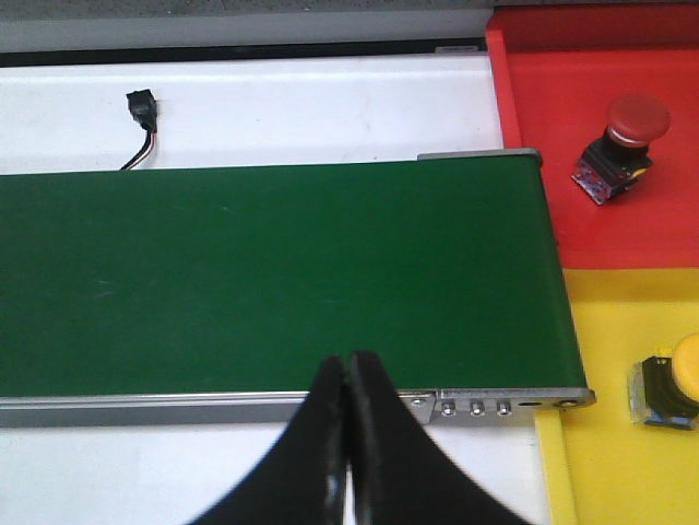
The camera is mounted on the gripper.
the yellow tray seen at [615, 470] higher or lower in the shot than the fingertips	lower
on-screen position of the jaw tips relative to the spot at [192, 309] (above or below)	below
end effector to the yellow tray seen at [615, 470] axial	15.3 centimetres
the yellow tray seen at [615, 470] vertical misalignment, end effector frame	down by 16.0 centimetres
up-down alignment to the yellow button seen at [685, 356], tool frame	down by 7.5 centimetres
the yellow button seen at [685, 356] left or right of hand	right
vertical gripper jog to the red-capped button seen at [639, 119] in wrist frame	up by 2.7 centimetres
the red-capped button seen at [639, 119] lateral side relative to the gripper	right
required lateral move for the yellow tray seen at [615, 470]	right
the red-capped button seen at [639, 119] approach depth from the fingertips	25.5 centimetres
